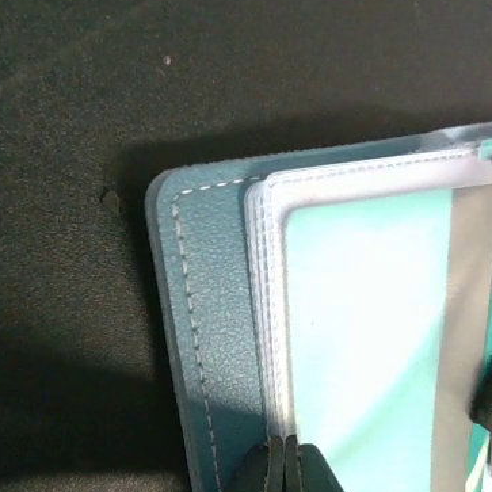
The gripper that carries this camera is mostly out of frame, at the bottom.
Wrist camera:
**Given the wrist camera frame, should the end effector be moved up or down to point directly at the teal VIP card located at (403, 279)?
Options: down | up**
up

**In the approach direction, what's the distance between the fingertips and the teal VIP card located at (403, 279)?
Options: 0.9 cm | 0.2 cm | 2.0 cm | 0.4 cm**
2.0 cm

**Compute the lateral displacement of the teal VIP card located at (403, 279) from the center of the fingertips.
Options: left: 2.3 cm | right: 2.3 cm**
right: 2.3 cm

